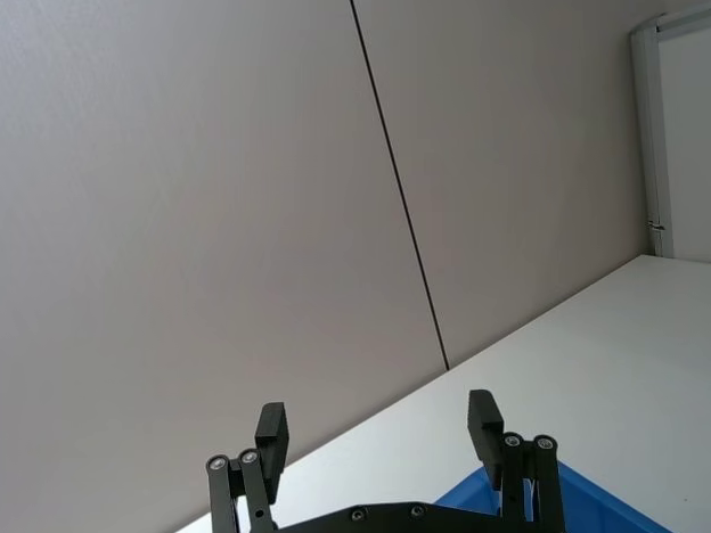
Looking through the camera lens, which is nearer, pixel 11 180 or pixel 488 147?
pixel 11 180

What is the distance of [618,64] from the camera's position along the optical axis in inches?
25.20

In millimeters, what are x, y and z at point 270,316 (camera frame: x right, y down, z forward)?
(-92, 54, 488)

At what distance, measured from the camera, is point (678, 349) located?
1.677 feet

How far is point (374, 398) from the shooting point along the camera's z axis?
1.846 feet

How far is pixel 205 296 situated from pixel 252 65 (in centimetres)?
23.5

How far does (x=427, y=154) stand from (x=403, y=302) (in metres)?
0.18

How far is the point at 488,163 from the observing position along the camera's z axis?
57.9 centimetres

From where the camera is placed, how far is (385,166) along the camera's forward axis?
1.706 ft

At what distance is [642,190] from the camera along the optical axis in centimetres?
71.2

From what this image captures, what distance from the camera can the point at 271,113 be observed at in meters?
0.45

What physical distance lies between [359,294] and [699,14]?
1.779ft

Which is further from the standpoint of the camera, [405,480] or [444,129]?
[444,129]

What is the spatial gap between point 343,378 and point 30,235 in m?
0.35

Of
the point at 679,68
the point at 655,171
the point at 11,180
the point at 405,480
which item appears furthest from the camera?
the point at 655,171

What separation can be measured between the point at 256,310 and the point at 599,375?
1.281 feet

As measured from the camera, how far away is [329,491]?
0.45 meters

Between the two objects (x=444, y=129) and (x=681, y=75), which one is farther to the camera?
(x=681, y=75)

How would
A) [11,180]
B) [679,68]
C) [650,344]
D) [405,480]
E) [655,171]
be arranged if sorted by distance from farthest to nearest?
1. [655,171]
2. [679,68]
3. [650,344]
4. [405,480]
5. [11,180]

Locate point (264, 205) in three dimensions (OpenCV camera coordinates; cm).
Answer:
(-9.4, -6.3, 46.6)

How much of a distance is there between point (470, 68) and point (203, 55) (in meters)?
0.31

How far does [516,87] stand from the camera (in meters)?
0.57

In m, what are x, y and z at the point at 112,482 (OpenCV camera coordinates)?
(-0.236, 0.210, 0.435)
